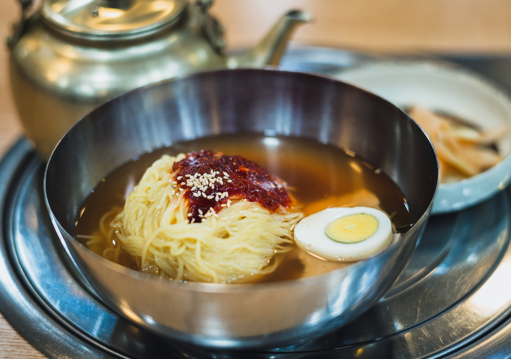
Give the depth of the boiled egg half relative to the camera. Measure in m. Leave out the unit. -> 0.342
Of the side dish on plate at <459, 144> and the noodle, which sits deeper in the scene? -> side dish on plate
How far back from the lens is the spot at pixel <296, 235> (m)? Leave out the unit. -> 0.348
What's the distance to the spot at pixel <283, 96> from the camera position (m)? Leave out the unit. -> 0.415
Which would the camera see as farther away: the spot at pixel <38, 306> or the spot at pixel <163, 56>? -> spot at pixel <163, 56>
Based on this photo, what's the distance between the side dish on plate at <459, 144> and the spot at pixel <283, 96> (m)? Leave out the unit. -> 0.114
